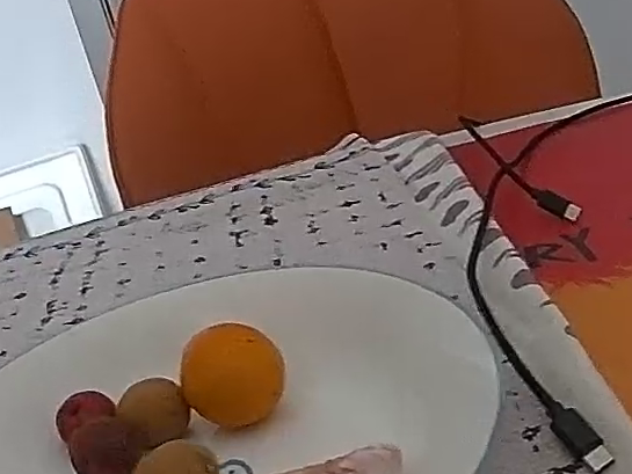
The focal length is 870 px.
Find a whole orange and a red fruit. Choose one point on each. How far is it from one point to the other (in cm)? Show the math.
Whole orange: pixel (230, 361), depth ≈ 30.3 cm
Red fruit: pixel (108, 450), depth ≈ 30.1 cm
Offset in the image plane ≈ 5.3 cm
Depth offset = 30.3 − 30.1 = 0.2 cm
Distance = √(offset in the image plane² + depth offset²) = √(5.3² + 0.2²) = 5.3 cm
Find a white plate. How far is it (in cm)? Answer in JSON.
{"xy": [385, 361], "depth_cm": 29.4}
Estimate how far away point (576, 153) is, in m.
0.481
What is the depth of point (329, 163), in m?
0.565
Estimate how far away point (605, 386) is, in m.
0.264
